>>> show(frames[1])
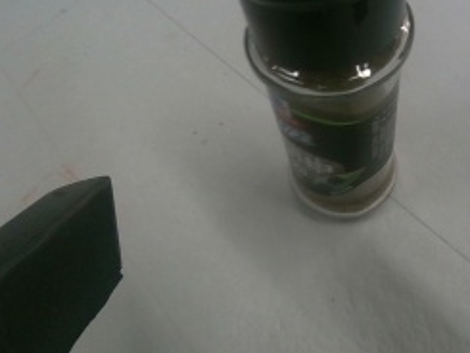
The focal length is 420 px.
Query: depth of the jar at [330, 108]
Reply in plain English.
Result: Relative to the camera, the jar at [330, 108] sits at a depth of 10.0 centimetres.
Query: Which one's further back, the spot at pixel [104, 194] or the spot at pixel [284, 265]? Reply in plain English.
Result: In terms of distance to the camera, between the spot at pixel [104, 194] and the spot at pixel [284, 265] the larger belongs to the spot at pixel [284, 265].
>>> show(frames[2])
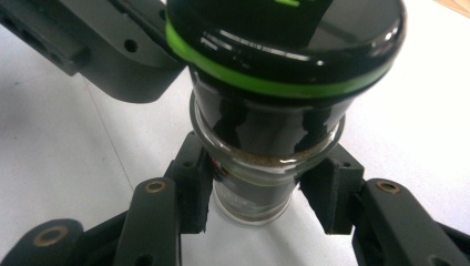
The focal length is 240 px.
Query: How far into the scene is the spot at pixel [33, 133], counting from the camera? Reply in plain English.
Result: The spot at pixel [33, 133] appears at a camera distance of 15.1 centimetres.
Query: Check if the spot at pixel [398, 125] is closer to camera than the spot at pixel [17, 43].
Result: Yes
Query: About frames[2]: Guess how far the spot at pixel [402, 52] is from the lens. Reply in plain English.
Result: The camera sees the spot at pixel [402, 52] at a depth of 18.5 centimetres.
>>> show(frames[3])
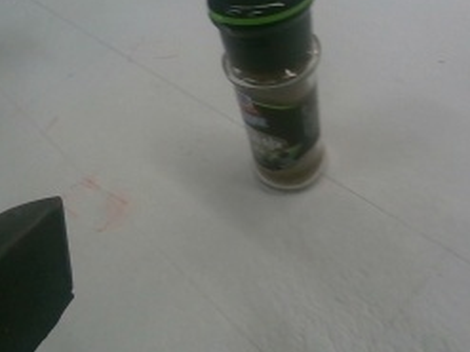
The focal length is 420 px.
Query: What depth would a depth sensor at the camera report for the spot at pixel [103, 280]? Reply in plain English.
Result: The z-distance from the camera to the spot at pixel [103, 280] is 22.0 centimetres.
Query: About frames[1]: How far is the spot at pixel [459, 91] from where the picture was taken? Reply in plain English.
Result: The distance between the camera and the spot at pixel [459, 91] comes out to 17.1 centimetres.
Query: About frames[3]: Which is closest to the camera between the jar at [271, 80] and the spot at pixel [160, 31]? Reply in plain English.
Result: Of the two, the jar at [271, 80] and the spot at pixel [160, 31], the one nearest the camera is the jar at [271, 80].
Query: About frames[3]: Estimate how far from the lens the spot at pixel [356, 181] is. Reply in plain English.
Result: Seen from the camera, the spot at pixel [356, 181] lies at a depth of 22.4 centimetres.
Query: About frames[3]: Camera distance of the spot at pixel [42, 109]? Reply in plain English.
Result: In camera coordinates, the spot at pixel [42, 109] has a depth of 32.7 centimetres.
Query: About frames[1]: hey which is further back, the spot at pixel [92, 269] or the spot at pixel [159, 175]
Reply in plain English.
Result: Of the pair the spot at pixel [92, 269] and the spot at pixel [159, 175], the one farther out is the spot at pixel [159, 175].
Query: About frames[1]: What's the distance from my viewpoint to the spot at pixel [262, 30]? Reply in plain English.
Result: The spot at pixel [262, 30] sits 8.6 centimetres from the camera.
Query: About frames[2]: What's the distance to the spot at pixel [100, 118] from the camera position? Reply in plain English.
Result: Judging by eye, the spot at pixel [100, 118] is 15.6 centimetres from the camera.
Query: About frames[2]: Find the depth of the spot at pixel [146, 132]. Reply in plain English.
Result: The spot at pixel [146, 132] sits 15.1 centimetres from the camera.
